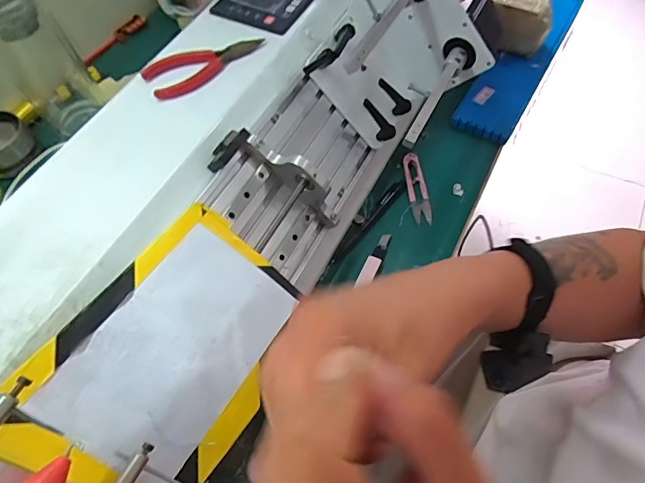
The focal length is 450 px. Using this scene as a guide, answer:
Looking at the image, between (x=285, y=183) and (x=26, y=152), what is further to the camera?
(x=26, y=152)

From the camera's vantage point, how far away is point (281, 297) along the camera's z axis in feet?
1.28

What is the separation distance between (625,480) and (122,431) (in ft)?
1.08

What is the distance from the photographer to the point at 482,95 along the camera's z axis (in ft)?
2.02

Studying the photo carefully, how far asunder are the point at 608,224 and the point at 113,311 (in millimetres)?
1882

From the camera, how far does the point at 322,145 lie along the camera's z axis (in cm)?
52.0

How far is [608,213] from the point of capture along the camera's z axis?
5.500 ft

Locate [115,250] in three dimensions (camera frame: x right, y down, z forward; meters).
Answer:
(-0.162, 0.010, 0.384)

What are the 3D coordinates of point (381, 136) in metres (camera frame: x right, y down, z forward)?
(0.068, -0.116, 0.518)

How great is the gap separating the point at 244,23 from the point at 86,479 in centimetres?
45.2

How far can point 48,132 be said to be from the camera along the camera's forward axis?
64.7 centimetres

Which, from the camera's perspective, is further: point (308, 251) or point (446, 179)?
point (446, 179)

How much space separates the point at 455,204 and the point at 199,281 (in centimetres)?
31.5

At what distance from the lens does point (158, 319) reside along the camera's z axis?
0.35 meters

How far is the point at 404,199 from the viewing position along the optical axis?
1.771 ft

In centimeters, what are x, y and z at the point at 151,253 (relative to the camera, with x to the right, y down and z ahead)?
(-12.8, 1.1, 36.5)

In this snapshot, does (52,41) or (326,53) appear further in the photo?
(52,41)

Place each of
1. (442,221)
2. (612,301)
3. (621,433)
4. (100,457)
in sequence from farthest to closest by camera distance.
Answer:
(442,221), (612,301), (100,457), (621,433)

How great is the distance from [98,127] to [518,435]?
47.9cm

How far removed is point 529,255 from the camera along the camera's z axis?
1.042ft

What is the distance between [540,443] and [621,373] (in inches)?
3.67

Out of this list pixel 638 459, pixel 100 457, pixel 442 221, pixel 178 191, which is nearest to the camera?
pixel 638 459

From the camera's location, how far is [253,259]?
15.33 inches
